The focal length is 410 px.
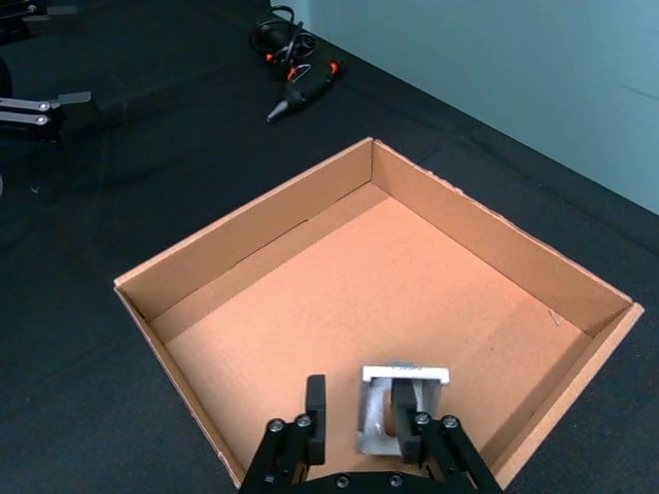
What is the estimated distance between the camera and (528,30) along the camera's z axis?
56.8 cm

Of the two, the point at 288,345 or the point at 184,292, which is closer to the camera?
the point at 288,345

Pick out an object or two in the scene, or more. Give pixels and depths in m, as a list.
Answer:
- silver angle iron [402,395]: 0.149 m

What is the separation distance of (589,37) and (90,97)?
0.575m

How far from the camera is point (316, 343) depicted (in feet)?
0.784

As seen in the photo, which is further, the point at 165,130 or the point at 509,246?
the point at 165,130

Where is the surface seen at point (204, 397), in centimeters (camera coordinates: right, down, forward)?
(-6.8, 8.2, 22.1)

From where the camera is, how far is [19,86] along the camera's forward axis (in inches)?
17.70

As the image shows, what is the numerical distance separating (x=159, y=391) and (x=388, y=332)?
0.134 metres

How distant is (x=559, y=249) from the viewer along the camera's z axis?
28.1cm

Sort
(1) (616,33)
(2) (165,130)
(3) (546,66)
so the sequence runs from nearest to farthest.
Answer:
(2) (165,130)
(1) (616,33)
(3) (546,66)

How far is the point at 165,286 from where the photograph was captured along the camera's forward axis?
245 millimetres

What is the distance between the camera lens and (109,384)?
0.747 ft

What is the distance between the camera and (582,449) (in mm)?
200

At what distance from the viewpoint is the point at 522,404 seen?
21.2 centimetres

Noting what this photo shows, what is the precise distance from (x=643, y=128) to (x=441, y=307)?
1.522 feet

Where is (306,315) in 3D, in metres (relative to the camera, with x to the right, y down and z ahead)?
(-0.014, 0.042, 0.251)

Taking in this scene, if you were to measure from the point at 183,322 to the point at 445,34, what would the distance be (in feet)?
2.170
